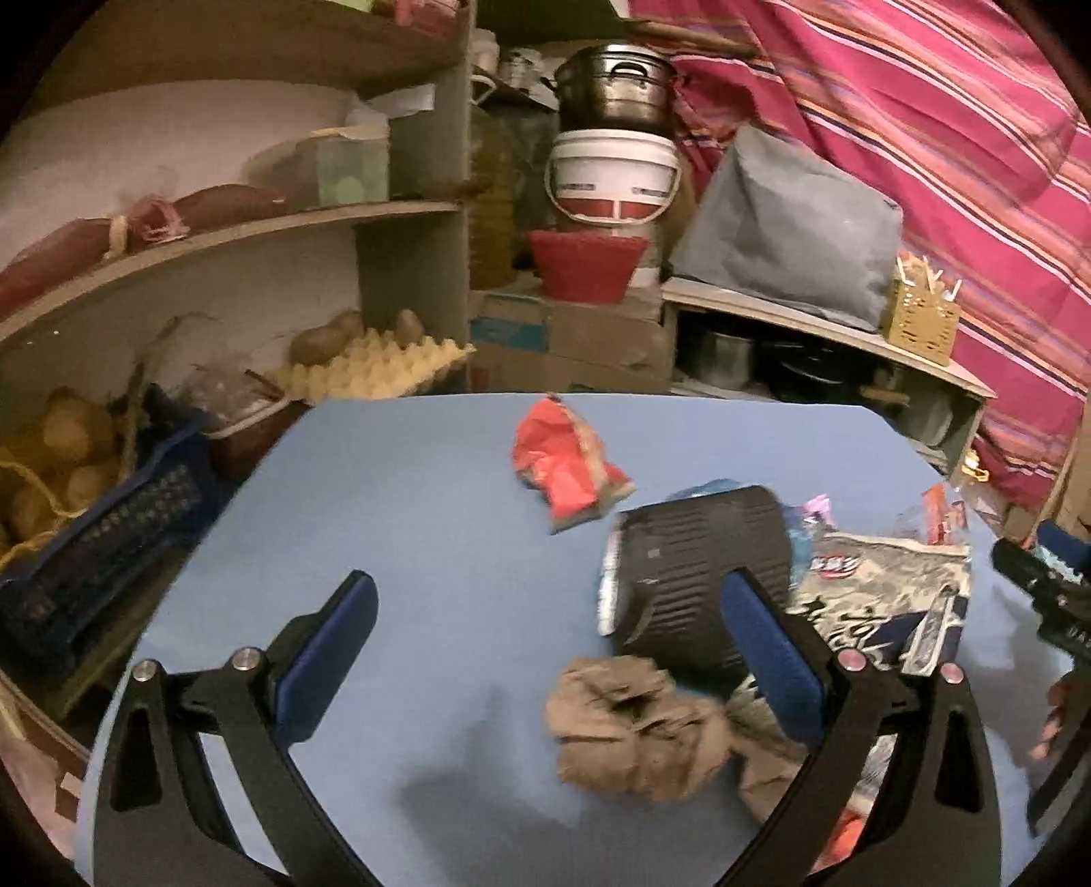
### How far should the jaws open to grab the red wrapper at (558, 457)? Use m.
0.056 m

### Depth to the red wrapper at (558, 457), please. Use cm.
28.5 cm

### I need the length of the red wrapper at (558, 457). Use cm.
8.6 cm

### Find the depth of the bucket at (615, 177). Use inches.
29.9 in

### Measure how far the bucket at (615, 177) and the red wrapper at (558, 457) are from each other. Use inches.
30.3 in

